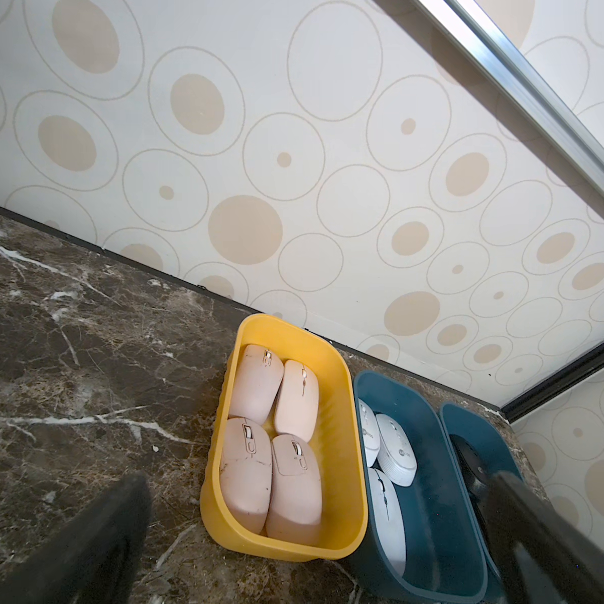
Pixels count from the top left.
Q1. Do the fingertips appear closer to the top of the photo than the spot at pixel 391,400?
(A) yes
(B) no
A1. B

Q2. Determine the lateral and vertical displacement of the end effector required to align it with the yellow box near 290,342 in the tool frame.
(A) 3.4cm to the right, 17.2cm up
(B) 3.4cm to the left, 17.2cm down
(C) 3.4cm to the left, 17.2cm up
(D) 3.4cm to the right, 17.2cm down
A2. B

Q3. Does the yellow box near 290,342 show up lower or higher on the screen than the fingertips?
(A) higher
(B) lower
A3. A

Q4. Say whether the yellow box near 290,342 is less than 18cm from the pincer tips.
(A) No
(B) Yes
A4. A

